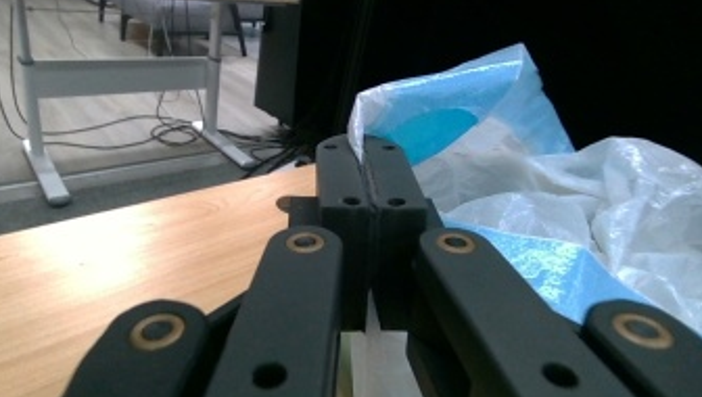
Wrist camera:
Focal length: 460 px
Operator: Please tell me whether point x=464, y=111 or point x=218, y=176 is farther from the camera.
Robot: point x=218, y=176
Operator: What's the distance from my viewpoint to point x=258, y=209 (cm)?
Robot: 56.0cm
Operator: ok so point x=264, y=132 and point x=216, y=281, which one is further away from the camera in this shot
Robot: point x=264, y=132
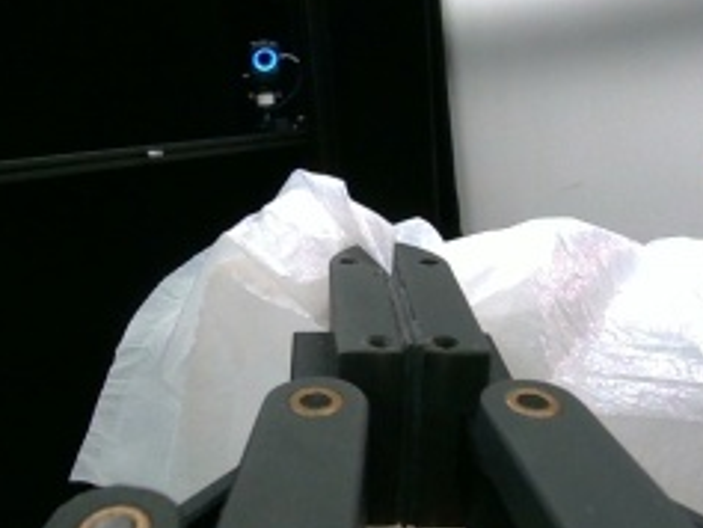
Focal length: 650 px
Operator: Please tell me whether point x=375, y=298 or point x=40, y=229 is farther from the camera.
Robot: point x=40, y=229
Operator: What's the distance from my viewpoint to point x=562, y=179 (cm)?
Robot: 184.6cm
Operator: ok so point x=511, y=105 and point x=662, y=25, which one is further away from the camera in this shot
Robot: point x=511, y=105
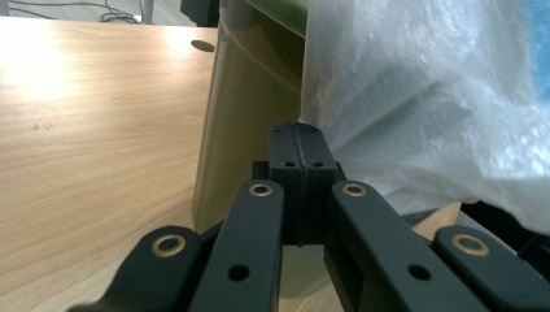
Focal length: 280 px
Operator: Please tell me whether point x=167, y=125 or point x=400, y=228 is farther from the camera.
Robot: point x=167, y=125
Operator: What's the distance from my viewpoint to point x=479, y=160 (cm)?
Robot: 11.9cm
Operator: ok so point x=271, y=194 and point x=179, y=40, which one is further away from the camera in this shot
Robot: point x=179, y=40
